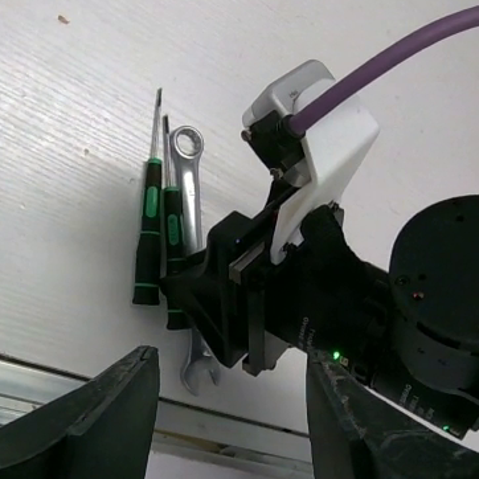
Would you say the silver wrench is left or right of the gripper?
Left.
In this image, how far are the gripper's fingertips from the screwdriver at column 148, row 252?
21.2 cm.
How far past the fingertips, in the pointing direction, is the silver wrench?
23.6 cm.
